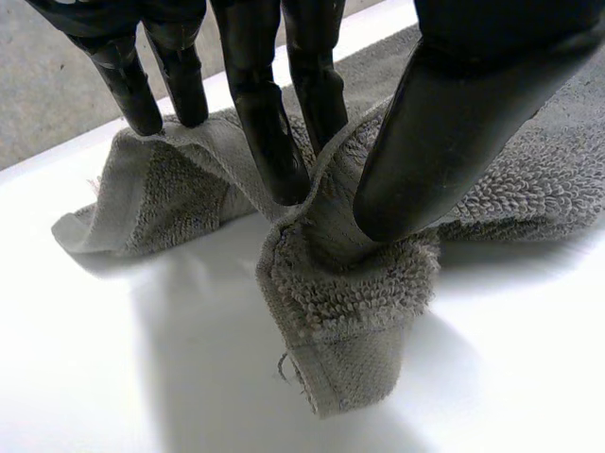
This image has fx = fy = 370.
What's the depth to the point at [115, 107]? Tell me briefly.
63 cm or so.

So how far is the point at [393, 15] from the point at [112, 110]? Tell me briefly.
~56 cm

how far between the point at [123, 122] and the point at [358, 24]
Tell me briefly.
I'd say 49 cm.

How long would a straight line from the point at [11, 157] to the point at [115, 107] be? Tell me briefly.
About 17 cm apart.

